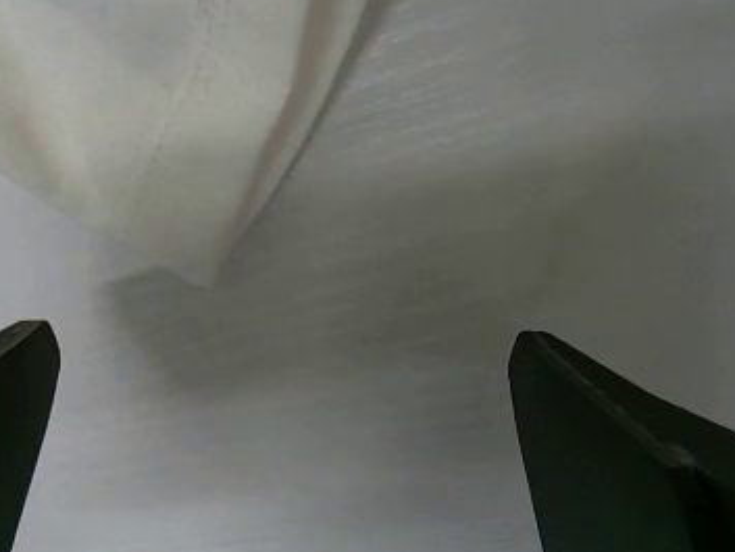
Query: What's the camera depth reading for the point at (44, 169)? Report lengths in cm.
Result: 15.2
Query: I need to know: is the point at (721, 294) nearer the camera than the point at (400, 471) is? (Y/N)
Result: Y
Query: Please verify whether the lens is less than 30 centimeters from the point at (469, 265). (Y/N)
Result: Y
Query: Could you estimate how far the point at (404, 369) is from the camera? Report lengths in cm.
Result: 16.6
